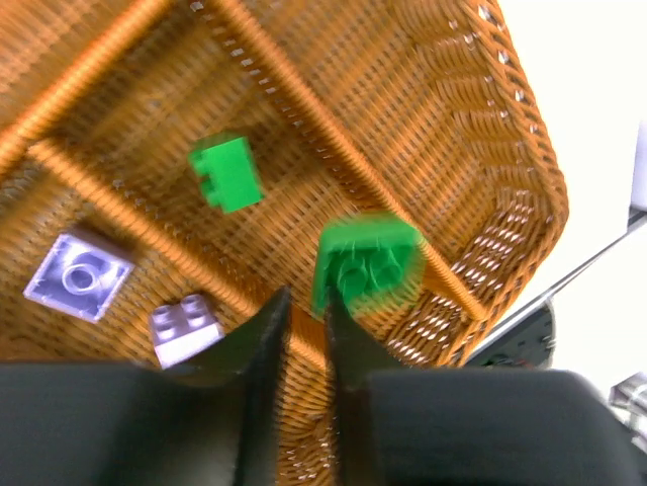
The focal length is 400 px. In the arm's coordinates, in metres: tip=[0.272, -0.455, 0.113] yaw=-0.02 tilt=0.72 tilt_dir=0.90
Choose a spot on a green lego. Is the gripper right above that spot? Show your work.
Green lego: at (220, 159)
Going straight down, the gripper lands at: (237, 229)
Offset right in the image ≈ -0.015 m
Offset up in the image ≈ 0.044 m
Image right, in the arm's axes = (cos(yaw), sin(yaw)) = (cos(-0.02), sin(-0.02)) = (1.000, -0.020)
Image up, in the arm's axes = (-sin(yaw), cos(yaw)) = (0.020, 1.000)
Move = offset right × image right + offset up × image up = -0.015 × (1.000, -0.020) + 0.044 × (0.020, 1.000) = (-0.014, 0.044) m
Goal = tip + move = (0.272, -0.455) + (-0.014, 0.044) = (0.258, -0.411) m
Length of the move = √((-0.014)² + 0.044²) = 0.046 m
Lined up (within 0.02 m)? 0.046 ≥ 0.02, so no
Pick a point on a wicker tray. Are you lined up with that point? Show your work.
Wicker tray: at (394, 106)
Going straight down, the gripper lands at: (237, 229)
Offset right in the image ≈ 0.103 m
Offset up in the image ≈ 0.067 m
Image right, in the arm's axes = (cos(yaw), sin(yaw)) = (cos(-0.02), sin(-0.02)) = (1.000, -0.020)
Image up, in the arm's axes = (-sin(yaw), cos(yaw)) = (0.020, 1.000)
Move = offset right × image right + offset up × image up = 0.103 × (1.000, -0.020) + 0.067 × (0.020, 1.000) = (0.104, 0.065) m
Goal = tip + move = (0.272, -0.455) + (0.104, 0.065) = (0.376, -0.390) m
Length of the move = √(0.104² + 0.065²) = 0.123 m
Lined up (within 0.02 m)? 0.123 ≥ 0.02, so no
